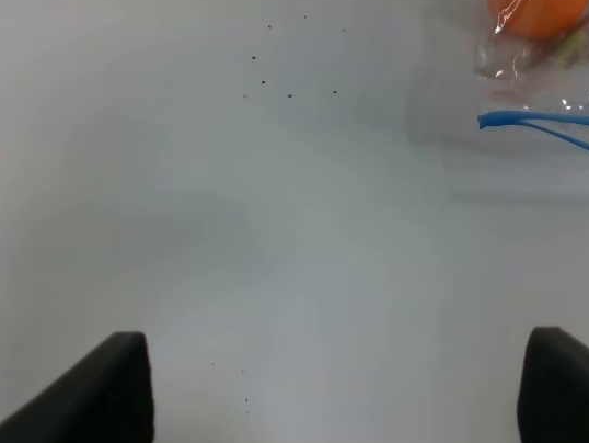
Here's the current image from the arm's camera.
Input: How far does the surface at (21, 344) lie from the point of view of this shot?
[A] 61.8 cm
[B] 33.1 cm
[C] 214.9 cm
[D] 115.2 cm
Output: [B]
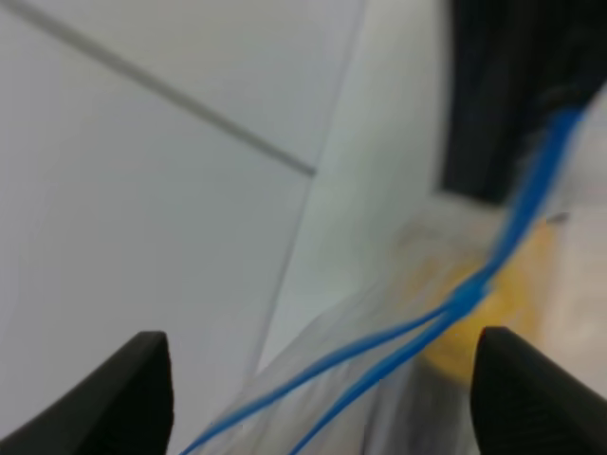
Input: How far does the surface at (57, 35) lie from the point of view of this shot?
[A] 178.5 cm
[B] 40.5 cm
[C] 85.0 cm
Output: [B]
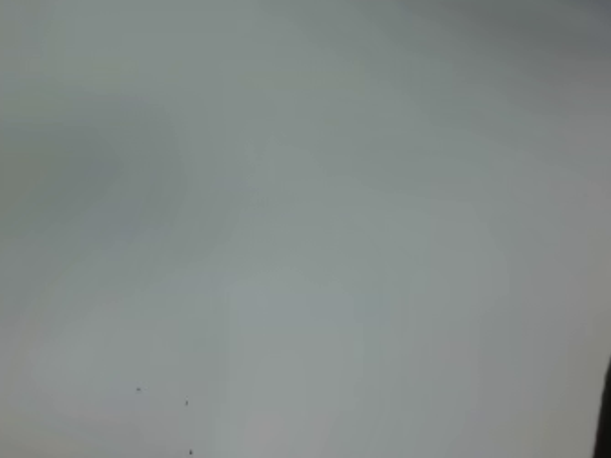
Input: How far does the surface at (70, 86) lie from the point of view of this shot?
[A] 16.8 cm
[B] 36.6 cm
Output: [B]
